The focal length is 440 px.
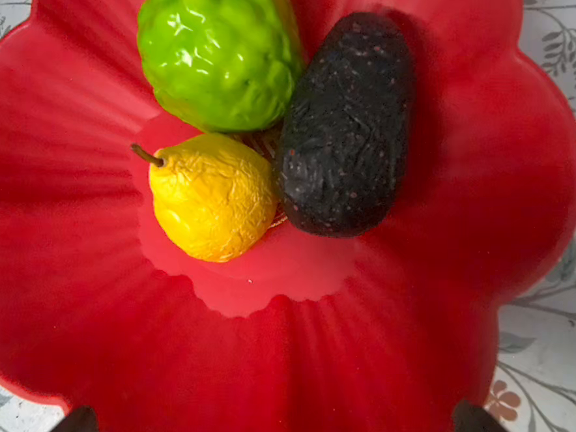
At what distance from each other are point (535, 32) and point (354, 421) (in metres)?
0.183

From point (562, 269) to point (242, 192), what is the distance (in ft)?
0.460

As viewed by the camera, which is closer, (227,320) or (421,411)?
(421,411)

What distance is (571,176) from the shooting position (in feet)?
0.490

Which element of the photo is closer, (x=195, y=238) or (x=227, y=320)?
(x=195, y=238)

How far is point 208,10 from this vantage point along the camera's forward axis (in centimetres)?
15.5

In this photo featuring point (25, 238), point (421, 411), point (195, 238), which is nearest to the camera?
point (421, 411)

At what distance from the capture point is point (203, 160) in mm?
168

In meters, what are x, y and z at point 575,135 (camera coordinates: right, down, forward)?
(0.097, -0.026, 0.150)

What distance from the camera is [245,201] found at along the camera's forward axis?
17.5 cm

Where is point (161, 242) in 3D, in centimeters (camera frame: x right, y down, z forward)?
(-6.5, 1.2, 22.3)

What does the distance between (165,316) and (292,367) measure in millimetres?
65

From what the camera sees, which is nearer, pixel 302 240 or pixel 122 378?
pixel 122 378

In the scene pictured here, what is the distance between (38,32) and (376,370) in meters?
0.207

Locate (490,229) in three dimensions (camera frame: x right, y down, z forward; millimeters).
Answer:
(76, 4, 167)

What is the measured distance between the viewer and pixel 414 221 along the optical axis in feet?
0.636

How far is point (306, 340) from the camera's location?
0.643 feet

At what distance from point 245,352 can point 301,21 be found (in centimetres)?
15.3

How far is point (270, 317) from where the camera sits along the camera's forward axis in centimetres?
20.6

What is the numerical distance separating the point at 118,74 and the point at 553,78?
21.3 cm

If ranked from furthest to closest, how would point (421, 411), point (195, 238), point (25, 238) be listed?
1. point (25, 238)
2. point (195, 238)
3. point (421, 411)

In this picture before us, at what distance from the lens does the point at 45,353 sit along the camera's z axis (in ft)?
0.610

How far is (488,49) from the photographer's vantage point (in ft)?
0.552
